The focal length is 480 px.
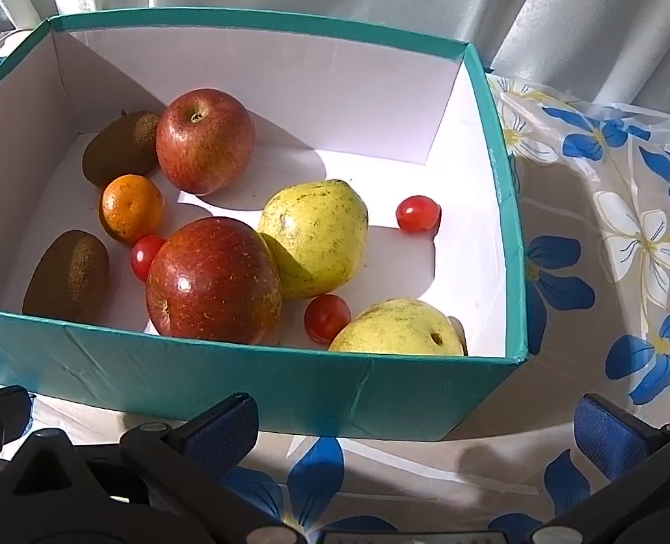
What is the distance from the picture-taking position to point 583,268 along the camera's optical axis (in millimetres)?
313

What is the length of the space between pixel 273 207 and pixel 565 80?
34.6 centimetres

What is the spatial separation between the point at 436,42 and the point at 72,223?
0.853ft

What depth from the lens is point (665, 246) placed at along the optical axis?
333mm

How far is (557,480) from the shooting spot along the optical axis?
0.752 ft

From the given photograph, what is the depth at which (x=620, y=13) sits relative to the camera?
0.337m

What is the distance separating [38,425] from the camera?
0.224 meters

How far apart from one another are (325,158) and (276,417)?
0.196 meters

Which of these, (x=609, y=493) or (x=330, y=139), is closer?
(x=609, y=493)

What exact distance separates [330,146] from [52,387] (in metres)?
0.242

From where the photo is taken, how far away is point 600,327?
28.6 cm

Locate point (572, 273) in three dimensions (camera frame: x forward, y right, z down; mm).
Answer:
(309, 164, 0)

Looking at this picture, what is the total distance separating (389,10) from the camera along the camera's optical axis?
0.406 m

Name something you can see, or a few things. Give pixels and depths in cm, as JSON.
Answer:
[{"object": "teal box", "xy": [252, 375], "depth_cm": 16.5}]

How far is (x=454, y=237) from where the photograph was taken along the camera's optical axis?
26.9 centimetres

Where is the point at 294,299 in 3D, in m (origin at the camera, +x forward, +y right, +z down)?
(0.271, -0.022, 0.015)

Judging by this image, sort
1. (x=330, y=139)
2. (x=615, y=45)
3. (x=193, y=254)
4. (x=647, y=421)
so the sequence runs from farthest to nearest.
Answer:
(x=615, y=45) → (x=330, y=139) → (x=647, y=421) → (x=193, y=254)

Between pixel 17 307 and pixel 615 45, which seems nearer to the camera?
pixel 17 307
